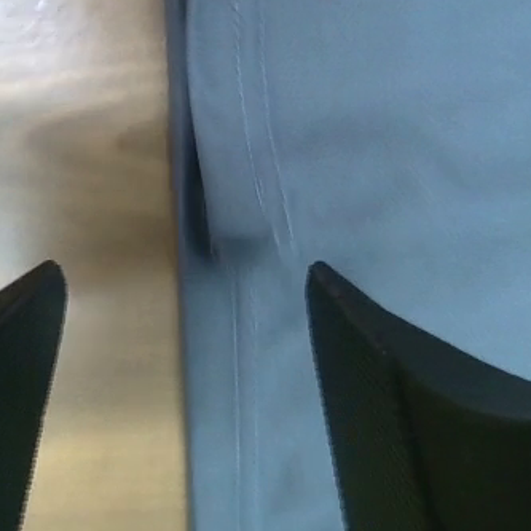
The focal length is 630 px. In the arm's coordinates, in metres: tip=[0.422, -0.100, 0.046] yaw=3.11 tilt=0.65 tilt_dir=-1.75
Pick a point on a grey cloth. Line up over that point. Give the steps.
Grey cloth: pixel (444, 58)
Going straight down, the gripper lands at: (174, 242)
Error right in the picture ~ 0.072 m
Error up in the picture ~ 0.050 m
Picture right, in the arm's axes = (cos(yaw), sin(yaw)) = (cos(3.11), sin(3.11)) = (-1.000, 0.032)
Picture up, in the arm's axes = (-sin(yaw), cos(yaw)) = (-0.032, -1.000)
Move = error right * picture right + error up * picture up = 0.072 * (-1.000, 0.032) + 0.050 * (-0.032, -1.000) = (-0.074, -0.048) m
Target = tip + move = (0.422, -0.100) + (-0.074, -0.048) = (0.348, -0.148) m
Distance to move = sqrt((-0.074)**2 + (-0.048)**2) = 0.088 m
Lined up already (within 0.02 m)? 0.088 >= 0.02, so no
